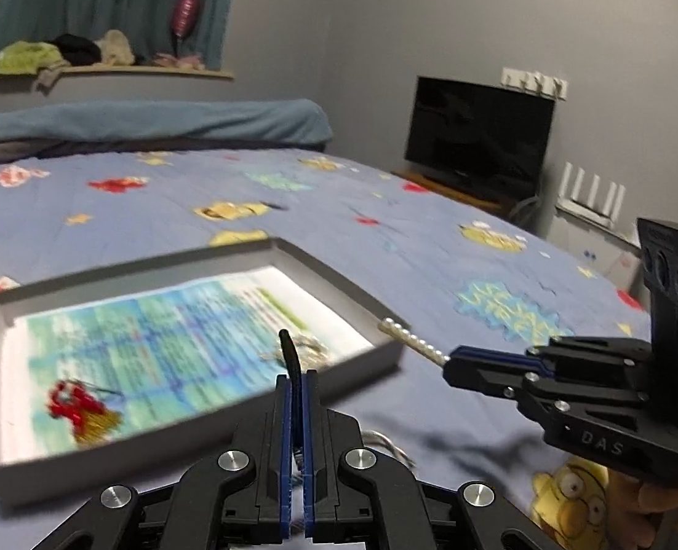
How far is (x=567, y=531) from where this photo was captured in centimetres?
16.3

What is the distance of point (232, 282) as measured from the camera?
361 mm

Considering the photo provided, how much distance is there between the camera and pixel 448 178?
1671mm

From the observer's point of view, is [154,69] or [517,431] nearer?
[517,431]

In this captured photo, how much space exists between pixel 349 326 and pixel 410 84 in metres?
1.980

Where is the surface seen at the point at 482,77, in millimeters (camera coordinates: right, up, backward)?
(722, 963, -1583)

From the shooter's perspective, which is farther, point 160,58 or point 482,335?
point 160,58

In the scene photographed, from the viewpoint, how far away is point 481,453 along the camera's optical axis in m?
0.213

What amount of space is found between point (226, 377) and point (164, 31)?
295.1cm

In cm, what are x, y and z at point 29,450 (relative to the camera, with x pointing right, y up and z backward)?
(-17.4, -9.9, -14.4)

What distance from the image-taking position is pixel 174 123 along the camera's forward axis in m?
1.025

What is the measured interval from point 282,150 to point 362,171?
0.328 metres

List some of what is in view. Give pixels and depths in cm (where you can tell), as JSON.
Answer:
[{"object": "TV", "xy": [480, 136], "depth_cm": 148.3}, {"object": "pearl strand", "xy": [413, 342]}]

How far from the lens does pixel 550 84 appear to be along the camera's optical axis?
1332mm

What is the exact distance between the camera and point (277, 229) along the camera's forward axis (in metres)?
0.523

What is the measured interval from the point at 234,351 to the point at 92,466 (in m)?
0.146

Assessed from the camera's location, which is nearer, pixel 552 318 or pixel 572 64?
pixel 552 318

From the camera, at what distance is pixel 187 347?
266 mm
